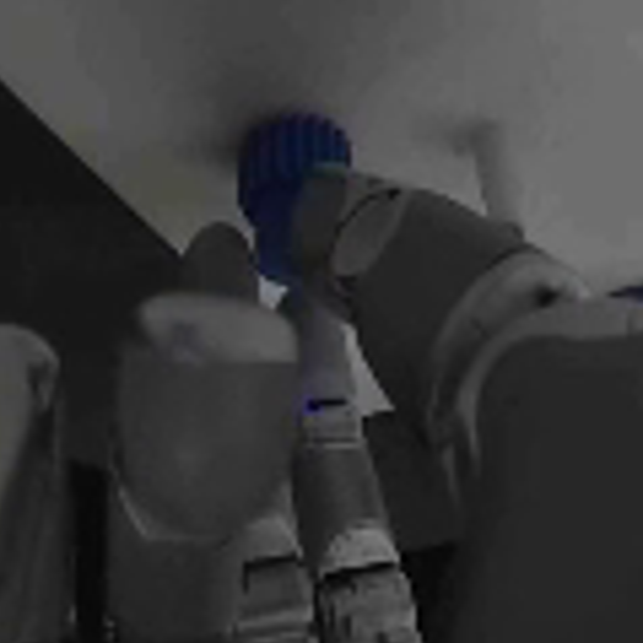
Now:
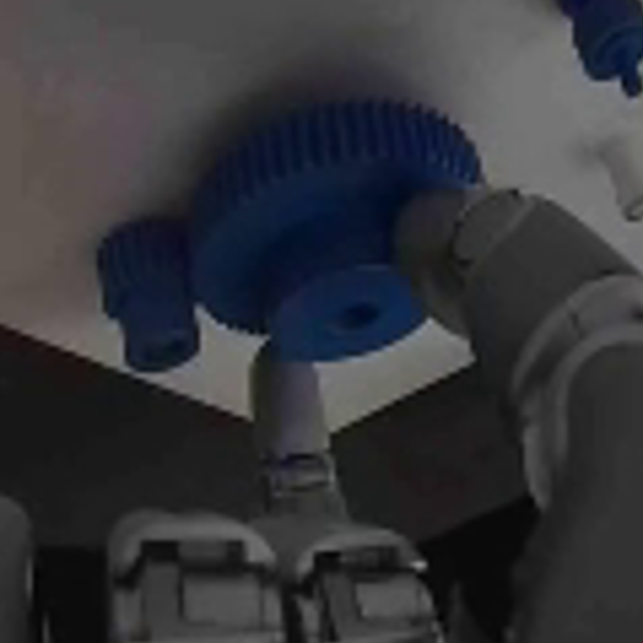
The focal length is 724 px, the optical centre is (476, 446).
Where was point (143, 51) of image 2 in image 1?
out of view
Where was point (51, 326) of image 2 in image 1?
[159, 206]
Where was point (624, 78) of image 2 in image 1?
out of view
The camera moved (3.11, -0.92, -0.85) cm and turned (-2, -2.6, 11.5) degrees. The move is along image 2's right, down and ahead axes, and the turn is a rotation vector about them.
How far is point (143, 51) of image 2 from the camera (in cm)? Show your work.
Match in image 1: out of view, so can't triangulate
Depth ≈ 9.8 cm
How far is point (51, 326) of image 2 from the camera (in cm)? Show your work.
Match in image 1: (159, 206)
Lens distortion: too large to triangulate
Depth ≈ 14.9 cm
